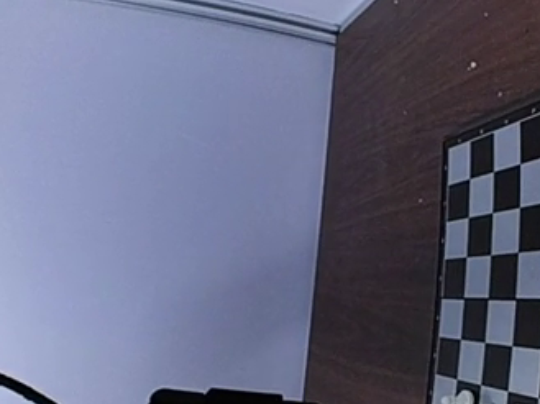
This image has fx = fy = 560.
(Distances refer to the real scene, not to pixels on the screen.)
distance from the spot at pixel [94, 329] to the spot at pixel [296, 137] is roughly 41.1 cm
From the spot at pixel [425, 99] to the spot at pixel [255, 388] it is 48.0 cm.
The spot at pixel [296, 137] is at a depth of 84.5 cm.
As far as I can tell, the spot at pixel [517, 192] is 36.6 cm from the camera.
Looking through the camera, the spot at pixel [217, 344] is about 77.9 cm away.
